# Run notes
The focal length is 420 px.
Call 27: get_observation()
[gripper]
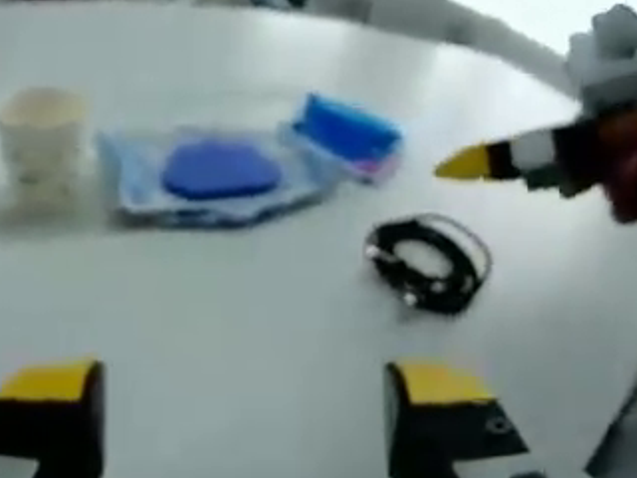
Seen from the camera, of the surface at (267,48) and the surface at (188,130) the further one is the surface at (267,48).
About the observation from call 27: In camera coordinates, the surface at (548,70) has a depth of 2025 mm.
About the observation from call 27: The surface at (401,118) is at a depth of 643 mm.
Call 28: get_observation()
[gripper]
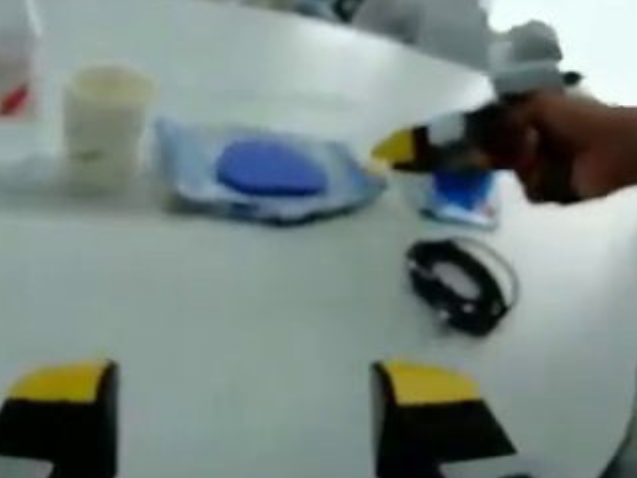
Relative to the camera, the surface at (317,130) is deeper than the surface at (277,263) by 199 mm.
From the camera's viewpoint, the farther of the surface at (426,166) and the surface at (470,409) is the surface at (426,166).
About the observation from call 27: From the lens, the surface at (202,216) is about 315 mm away.
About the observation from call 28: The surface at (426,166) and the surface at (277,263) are 156 mm apart.
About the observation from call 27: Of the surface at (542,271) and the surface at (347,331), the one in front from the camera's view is the surface at (347,331).
